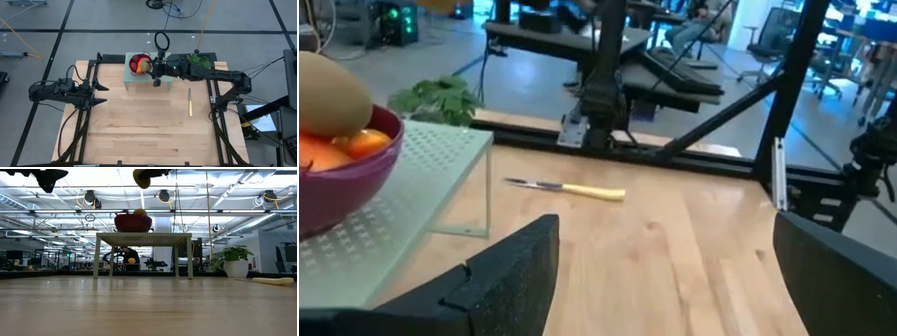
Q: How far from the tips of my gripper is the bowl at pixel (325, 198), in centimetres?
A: 22.6
